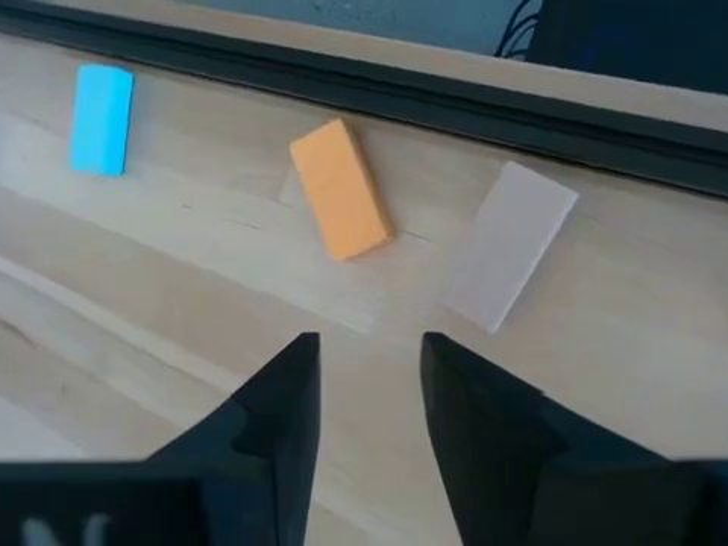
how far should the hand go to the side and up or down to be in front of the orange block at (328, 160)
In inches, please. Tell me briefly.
1 inch left and 1 inch up to line up with the orange block at (328, 160).

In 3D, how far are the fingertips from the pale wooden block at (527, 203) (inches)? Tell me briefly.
It's 4 inches.

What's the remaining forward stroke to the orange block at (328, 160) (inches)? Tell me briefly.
Something like 5 inches.

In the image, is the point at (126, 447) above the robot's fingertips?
No.

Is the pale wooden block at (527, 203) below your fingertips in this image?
No.

